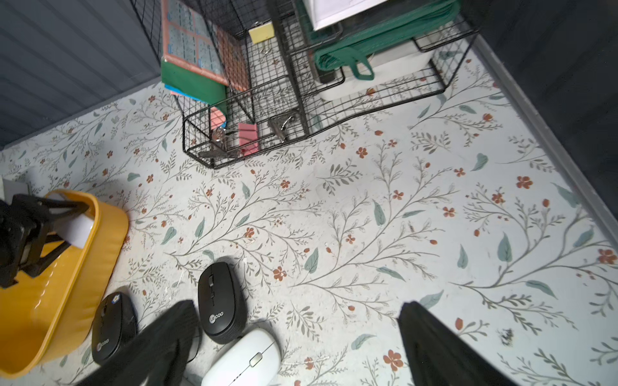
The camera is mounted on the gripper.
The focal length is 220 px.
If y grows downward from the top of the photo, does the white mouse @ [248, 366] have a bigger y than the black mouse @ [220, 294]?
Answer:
Yes.
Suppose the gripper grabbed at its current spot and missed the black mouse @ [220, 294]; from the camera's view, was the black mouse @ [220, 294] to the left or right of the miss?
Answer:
Left.
